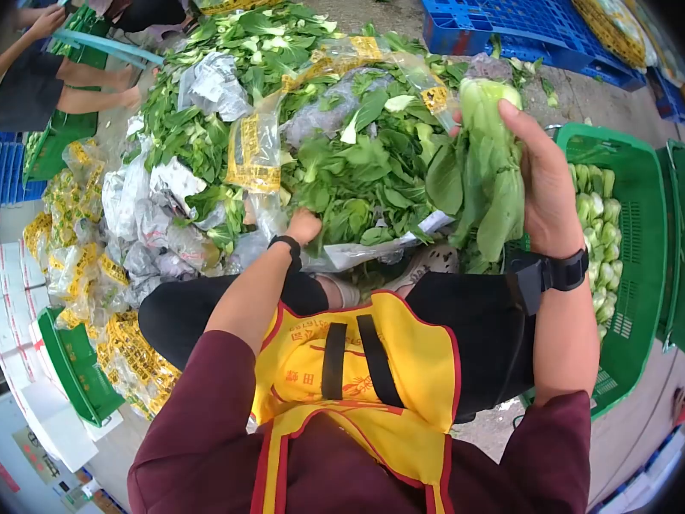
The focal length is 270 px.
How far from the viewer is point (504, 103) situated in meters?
0.145

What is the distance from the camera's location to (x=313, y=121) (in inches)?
21.05

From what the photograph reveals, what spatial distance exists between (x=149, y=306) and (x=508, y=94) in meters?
0.589

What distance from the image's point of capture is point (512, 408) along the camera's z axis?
74.0 centimetres

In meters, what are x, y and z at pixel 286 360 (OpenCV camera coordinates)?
(-0.089, 0.166, 0.397)

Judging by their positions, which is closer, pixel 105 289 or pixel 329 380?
pixel 329 380

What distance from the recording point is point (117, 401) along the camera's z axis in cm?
81.1

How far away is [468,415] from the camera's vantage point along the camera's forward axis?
41.9cm

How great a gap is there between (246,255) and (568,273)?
61.2cm

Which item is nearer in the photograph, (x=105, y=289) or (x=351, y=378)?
(x=351, y=378)

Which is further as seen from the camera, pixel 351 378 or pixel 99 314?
pixel 99 314

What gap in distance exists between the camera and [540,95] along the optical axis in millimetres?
595

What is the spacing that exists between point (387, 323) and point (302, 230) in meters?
0.262

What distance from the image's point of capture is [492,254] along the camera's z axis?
0.199m

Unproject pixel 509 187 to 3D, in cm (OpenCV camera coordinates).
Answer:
(12.6, -5.2, 16.5)

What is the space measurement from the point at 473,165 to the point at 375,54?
0.502 m

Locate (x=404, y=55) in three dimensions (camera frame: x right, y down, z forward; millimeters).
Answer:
(152, -468, 473)

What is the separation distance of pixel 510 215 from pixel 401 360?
270mm

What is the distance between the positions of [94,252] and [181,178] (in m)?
0.557

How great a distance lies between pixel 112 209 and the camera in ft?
2.284

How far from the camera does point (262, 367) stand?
0.384 m
